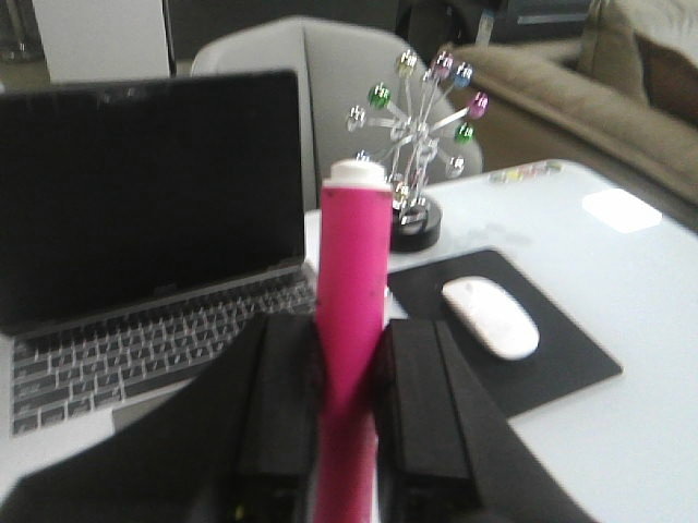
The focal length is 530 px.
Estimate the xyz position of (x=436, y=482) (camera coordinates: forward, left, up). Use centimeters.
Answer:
(7.4, -1.2, -3.3)

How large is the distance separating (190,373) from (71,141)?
0.722ft

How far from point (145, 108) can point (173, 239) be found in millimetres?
129

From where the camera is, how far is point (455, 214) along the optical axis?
2.389ft

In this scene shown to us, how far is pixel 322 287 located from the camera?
4.22 inches

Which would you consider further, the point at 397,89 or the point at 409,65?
the point at 397,89

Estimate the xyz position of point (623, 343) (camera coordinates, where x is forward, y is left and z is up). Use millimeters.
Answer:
(553, -280, -109)

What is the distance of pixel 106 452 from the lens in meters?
0.068

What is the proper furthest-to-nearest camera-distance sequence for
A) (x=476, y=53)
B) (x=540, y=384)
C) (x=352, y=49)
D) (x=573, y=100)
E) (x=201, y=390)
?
(x=476, y=53) → (x=573, y=100) → (x=352, y=49) → (x=540, y=384) → (x=201, y=390)

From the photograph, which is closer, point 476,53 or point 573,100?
point 573,100

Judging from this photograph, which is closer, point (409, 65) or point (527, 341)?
point (527, 341)

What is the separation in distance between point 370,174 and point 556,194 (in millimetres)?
753

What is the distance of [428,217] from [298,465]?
23.54 inches

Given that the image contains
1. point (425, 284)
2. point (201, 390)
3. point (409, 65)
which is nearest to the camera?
point (201, 390)

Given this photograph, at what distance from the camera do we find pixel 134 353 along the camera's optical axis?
48.0 centimetres

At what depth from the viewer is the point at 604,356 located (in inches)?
20.99

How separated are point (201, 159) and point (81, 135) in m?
0.101

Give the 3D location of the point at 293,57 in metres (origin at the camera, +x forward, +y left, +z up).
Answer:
(0.832, 0.087, 0.279)

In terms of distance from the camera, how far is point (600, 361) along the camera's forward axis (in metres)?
0.527

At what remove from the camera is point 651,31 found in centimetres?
149.3

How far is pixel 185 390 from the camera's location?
85 millimetres

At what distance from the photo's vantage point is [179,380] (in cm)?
46.0

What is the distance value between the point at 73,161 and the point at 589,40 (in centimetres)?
150.1
